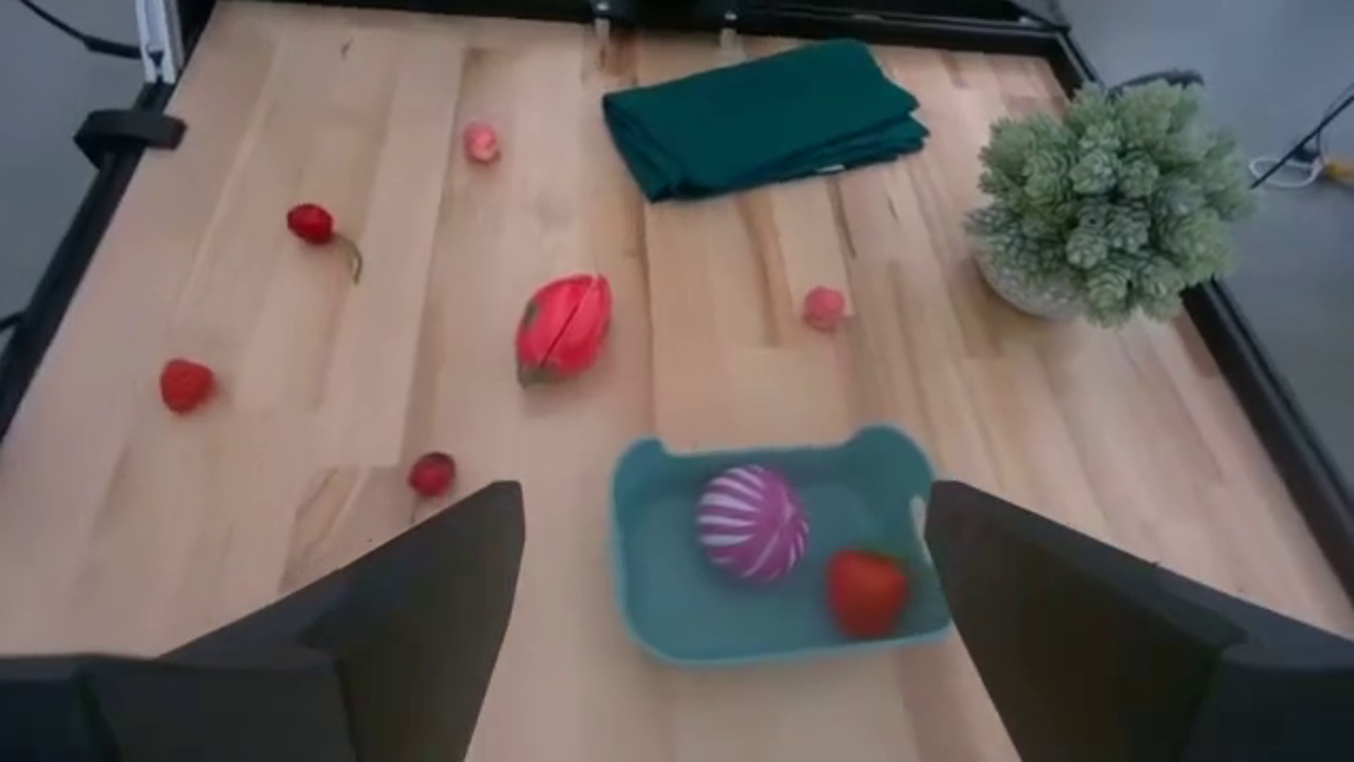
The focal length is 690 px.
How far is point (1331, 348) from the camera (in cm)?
163.9
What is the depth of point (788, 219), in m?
0.485
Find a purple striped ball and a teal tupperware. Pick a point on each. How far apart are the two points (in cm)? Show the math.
Purple striped ball: at (749, 515), depth ≈ 32.4 cm
Teal tupperware: at (707, 621), depth ≈ 32.9 cm
Offset across the image ≈ 5.6 cm
Depth offset = 32.9 − 32.4 = 0.5 cm
Distance = √(offset across the image² + depth offset²) = √(5.6² + 0.5²) = 5.6 cm
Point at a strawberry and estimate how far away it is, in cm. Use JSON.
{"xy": [185, 377], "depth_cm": 35.5}
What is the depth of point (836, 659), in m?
0.333
